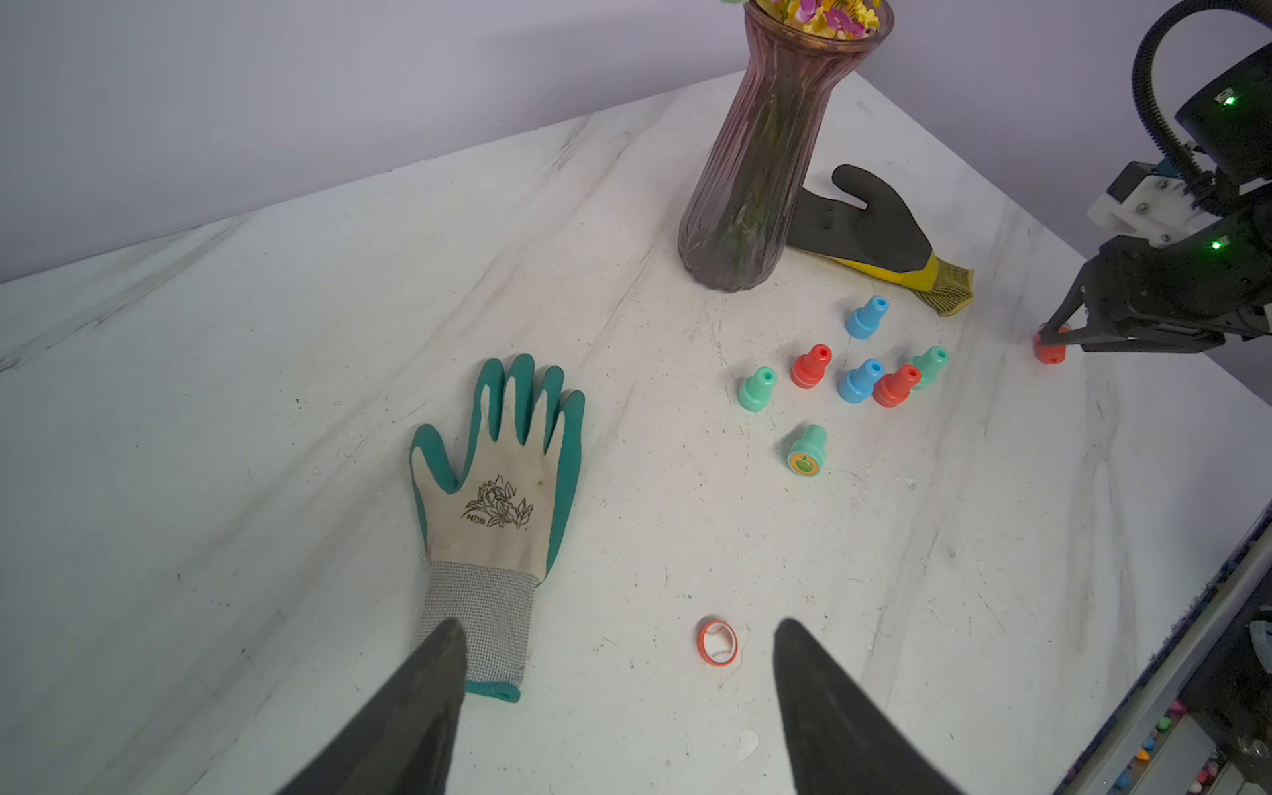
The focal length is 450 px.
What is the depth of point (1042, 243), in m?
0.533
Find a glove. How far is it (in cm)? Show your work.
Pixel: (492, 515)
Edges: (416, 503), (562, 539)
Size in pixels = √((562 − 416)² + (539 − 503)²) = 150 px
Actual size ≈ 10.6 cm
Distance = focal length × actual size ÷ size in pixels = 450 × 10.6 ÷ 150 = 31.8 cm
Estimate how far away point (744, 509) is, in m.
0.350
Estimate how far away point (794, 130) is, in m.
0.328
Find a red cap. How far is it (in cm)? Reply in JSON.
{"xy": [894, 387], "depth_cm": 39.1}
